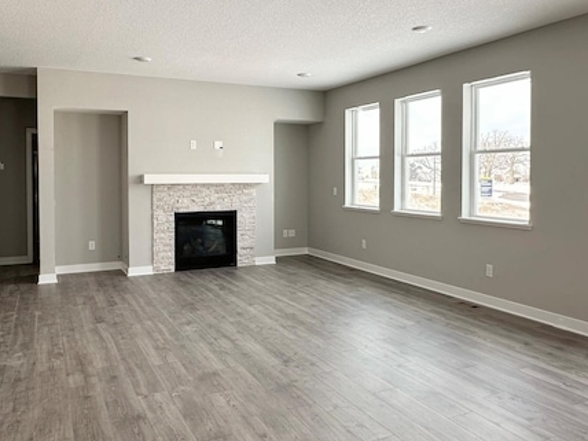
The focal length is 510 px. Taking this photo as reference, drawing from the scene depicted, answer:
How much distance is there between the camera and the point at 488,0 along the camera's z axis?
148 inches

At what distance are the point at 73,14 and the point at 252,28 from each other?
148cm

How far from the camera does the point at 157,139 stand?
272 inches

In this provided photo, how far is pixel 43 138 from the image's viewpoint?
249 inches

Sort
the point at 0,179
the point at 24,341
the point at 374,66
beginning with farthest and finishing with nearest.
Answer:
the point at 0,179 → the point at 374,66 → the point at 24,341

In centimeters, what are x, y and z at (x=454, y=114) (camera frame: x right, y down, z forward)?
(173, -114, 544)

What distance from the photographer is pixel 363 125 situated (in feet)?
24.2

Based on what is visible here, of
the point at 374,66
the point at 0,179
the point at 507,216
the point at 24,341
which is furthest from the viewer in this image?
the point at 0,179

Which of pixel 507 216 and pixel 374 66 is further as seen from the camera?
pixel 374 66

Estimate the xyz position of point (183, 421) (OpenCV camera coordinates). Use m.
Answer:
(-0.59, 1.07, 2.85)

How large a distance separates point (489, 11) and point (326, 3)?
134 centimetres

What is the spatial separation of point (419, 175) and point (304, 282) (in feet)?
6.35

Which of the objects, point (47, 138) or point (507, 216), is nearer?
point (507, 216)

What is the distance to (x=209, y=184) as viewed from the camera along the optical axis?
285 inches

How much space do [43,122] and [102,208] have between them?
147 cm

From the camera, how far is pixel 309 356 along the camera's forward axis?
3807mm

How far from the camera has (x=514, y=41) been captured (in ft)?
15.4

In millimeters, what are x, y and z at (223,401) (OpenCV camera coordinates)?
(-411, 1049, 3086)

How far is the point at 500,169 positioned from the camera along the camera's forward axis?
509 centimetres

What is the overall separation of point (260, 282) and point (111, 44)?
318cm

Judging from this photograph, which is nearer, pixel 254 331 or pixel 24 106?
pixel 254 331

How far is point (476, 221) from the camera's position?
206 inches

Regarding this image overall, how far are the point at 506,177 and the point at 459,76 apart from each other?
3.94 ft
